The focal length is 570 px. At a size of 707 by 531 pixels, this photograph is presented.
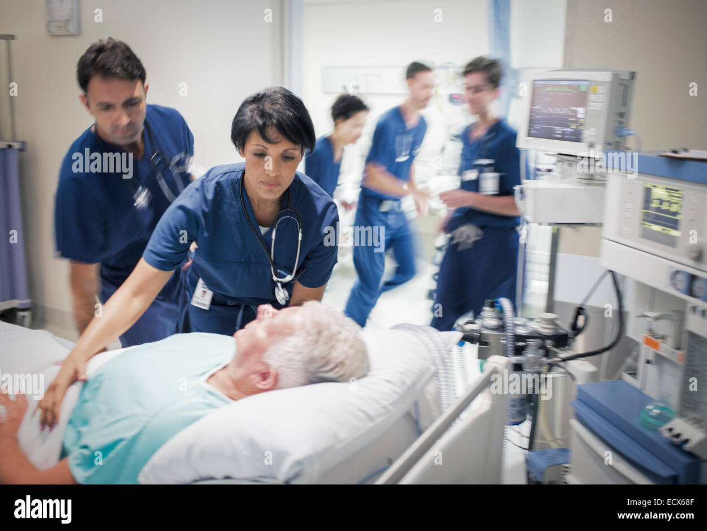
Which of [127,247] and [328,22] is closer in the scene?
[127,247]

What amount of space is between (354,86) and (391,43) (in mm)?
227

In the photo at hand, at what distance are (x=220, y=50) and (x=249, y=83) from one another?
0.15 meters

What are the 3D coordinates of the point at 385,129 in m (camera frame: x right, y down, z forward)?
(0.14, -0.58, 2.43)

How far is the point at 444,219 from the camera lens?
8.03 ft

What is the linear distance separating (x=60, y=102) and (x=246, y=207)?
2.48 ft

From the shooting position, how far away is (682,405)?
4.24ft

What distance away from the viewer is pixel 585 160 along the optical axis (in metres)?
1.85

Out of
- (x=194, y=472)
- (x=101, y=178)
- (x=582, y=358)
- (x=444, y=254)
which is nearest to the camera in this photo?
(x=194, y=472)

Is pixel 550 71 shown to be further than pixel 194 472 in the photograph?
Yes

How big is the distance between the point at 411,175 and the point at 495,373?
1411 millimetres

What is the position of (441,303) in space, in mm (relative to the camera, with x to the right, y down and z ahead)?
(383, 165, 2475)

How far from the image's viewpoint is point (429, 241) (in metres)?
2.55

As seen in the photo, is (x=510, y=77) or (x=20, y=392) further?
(x=510, y=77)

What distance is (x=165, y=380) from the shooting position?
125cm

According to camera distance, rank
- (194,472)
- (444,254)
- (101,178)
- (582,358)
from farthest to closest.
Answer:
(444,254) → (582,358) → (101,178) → (194,472)

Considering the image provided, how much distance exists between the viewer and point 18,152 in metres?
1.86

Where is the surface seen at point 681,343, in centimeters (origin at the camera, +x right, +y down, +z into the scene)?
(79, 19, 136)

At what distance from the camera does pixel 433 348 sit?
1.37 meters

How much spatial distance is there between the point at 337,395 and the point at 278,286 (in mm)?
583

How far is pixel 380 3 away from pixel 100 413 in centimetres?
187

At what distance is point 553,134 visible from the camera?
1.90m

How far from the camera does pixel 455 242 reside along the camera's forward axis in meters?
2.43
